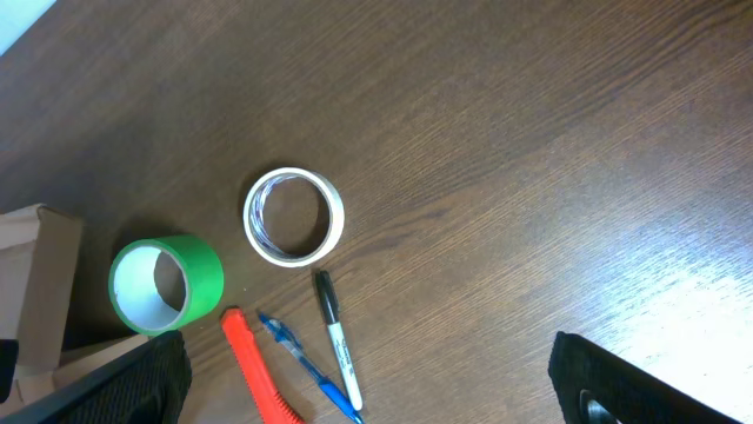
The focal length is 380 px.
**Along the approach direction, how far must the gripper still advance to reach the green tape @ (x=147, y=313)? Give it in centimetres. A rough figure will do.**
approximately 22 cm

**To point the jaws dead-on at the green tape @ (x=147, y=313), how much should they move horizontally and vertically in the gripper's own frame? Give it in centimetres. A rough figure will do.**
left 22 cm, down 18 cm

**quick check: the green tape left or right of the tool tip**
left

